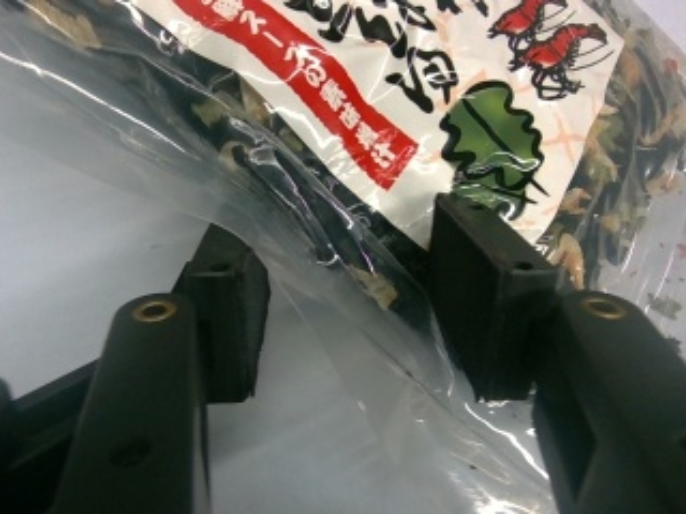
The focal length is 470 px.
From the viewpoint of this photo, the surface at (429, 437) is 106 millimetres away.
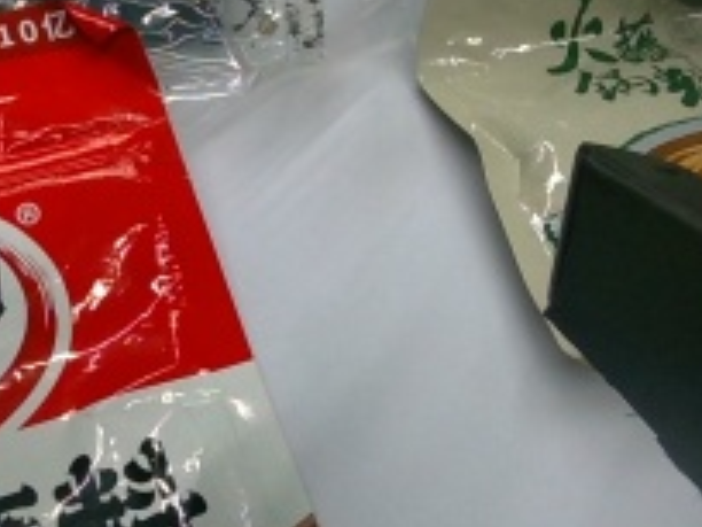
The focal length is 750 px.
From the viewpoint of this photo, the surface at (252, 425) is 156 millimetres away.
